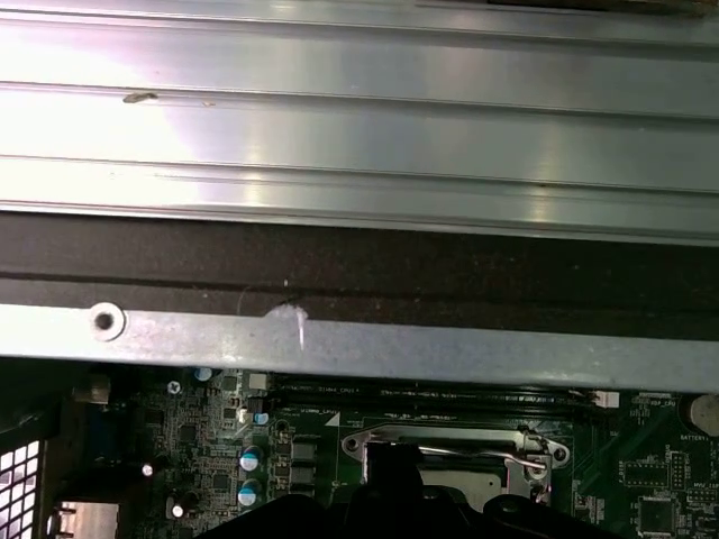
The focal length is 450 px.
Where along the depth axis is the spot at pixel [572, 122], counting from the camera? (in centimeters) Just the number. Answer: 23.0
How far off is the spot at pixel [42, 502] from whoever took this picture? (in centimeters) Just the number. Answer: 16.5
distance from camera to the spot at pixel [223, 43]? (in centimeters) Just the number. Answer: 22.9
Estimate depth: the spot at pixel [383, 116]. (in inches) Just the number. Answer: 9.1
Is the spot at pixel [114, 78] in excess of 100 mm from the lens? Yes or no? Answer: Yes
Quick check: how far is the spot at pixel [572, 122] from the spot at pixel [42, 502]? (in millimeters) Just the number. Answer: 291
